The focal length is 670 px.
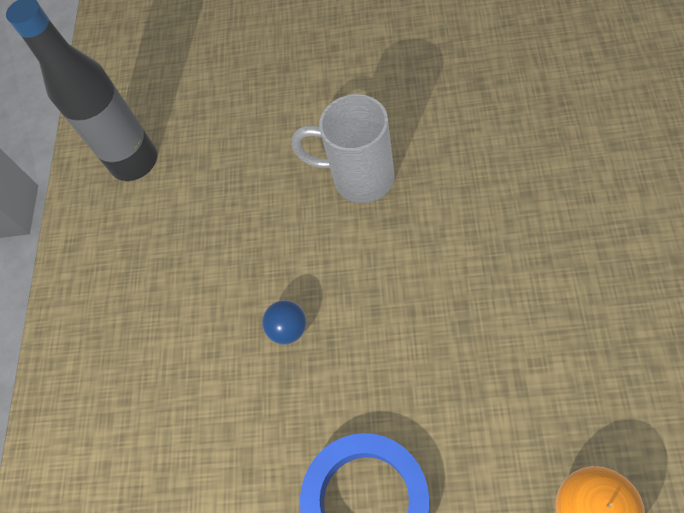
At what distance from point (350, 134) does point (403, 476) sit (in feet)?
1.149

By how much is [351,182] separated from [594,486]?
35.6 cm

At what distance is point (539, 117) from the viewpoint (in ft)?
2.405

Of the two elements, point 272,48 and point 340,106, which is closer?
point 340,106

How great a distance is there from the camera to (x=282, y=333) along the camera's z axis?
0.626 meters

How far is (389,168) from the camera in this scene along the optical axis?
2.260 ft

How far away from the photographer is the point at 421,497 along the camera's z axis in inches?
21.97

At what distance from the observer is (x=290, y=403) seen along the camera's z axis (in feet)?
2.075

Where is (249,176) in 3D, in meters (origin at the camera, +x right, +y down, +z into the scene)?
(-0.105, -0.090, 0.752)

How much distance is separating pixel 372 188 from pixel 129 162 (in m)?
0.276

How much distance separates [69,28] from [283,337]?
2.010 m

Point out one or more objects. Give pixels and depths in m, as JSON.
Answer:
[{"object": "bottle", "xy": [85, 96], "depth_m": 0.646}, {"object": "mug", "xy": [353, 129], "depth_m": 0.703}, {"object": "ball", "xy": [284, 322], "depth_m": 0.625}]

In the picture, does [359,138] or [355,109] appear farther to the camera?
[359,138]

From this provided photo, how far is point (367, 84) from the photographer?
786mm

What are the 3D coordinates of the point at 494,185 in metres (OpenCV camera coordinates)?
(0.161, -0.075, 0.704)

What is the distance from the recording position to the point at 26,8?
57.9 cm

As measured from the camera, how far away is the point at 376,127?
69.0 centimetres

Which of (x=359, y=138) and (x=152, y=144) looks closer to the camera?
(x=359, y=138)
